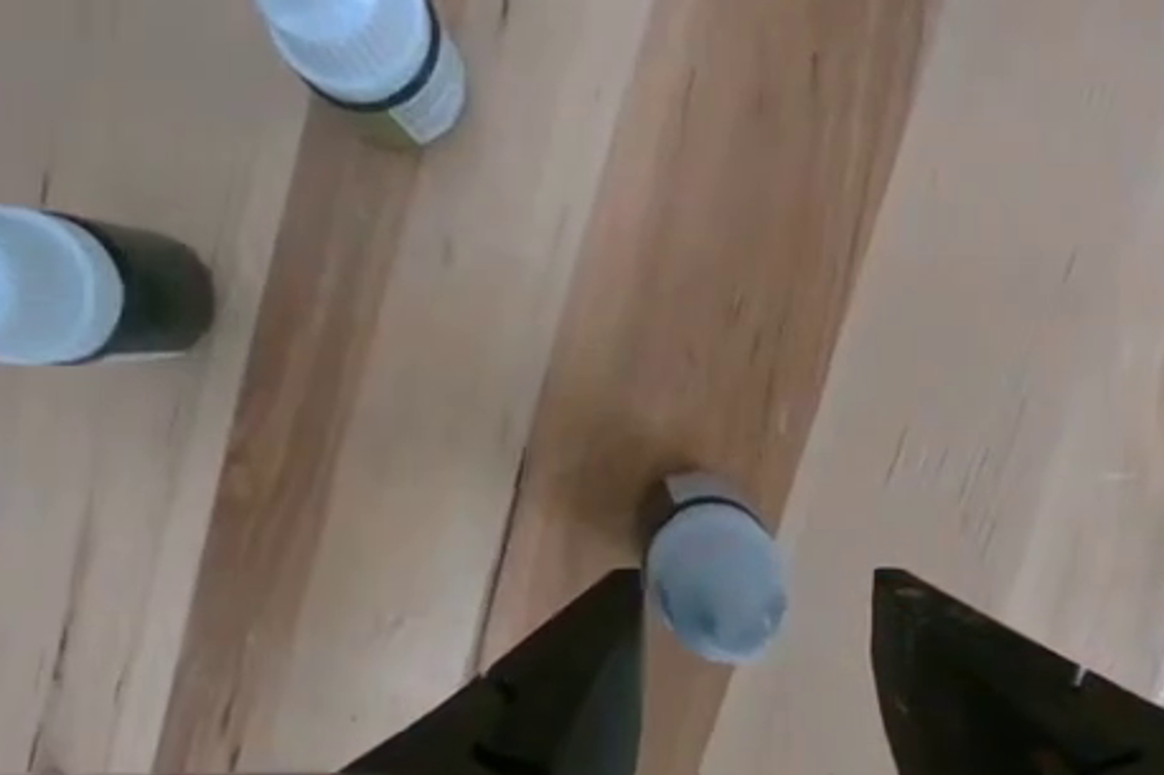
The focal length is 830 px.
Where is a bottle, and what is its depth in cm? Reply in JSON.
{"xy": [26, 288], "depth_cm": 8.8}
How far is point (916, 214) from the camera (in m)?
0.133
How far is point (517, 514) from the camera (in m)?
0.133
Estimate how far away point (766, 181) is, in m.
0.129
